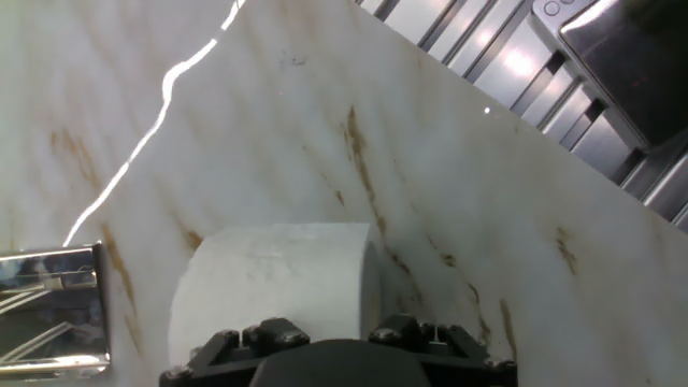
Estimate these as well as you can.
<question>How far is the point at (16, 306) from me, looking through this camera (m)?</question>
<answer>approx. 0.394 meters</answer>
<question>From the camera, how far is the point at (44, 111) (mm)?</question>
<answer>approx. 401 millimeters</answer>
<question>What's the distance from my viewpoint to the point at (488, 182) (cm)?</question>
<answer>approx. 33.5 centimeters</answer>
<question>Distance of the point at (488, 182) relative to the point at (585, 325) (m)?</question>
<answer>approx. 0.112 meters</answer>
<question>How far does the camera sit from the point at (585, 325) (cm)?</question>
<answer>approx. 32.1 centimeters</answer>
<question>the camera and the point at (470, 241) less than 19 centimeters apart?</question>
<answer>no</answer>
